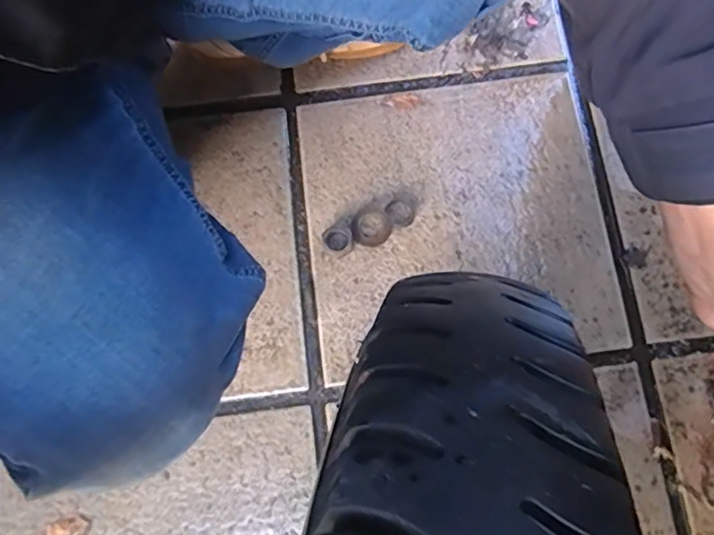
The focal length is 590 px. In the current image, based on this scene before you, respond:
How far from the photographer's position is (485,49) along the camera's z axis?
0.66 meters

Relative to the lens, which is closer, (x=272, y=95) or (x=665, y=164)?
(x=665, y=164)

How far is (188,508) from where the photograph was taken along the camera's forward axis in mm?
583

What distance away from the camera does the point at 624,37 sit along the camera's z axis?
0.744 feet

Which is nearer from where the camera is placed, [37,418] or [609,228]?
[37,418]

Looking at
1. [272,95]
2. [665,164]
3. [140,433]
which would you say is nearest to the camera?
[665,164]

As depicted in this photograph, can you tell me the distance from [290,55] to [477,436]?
49.2cm

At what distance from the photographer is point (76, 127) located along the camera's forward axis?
342mm

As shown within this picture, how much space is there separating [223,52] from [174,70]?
84 millimetres

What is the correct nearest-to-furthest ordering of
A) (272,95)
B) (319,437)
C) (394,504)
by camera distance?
(394,504) → (319,437) → (272,95)

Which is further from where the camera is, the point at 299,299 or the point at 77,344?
the point at 299,299

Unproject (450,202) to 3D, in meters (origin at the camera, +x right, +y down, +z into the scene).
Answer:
(0.102, -0.071, 0.630)

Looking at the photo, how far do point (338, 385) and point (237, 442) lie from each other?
0.372 feet

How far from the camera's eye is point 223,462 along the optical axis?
592 mm

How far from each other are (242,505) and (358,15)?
462mm

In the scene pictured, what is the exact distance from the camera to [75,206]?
292 mm

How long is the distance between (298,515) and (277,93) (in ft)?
1.48

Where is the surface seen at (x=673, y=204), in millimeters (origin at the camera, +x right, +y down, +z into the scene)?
(142, -28, 256)

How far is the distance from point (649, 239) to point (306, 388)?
39.1 cm

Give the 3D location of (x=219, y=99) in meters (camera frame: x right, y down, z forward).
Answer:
(-0.158, -0.195, 0.671)

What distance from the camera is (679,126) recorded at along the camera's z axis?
229 mm

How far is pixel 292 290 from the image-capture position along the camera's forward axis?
621mm

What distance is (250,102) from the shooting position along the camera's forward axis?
0.67 metres
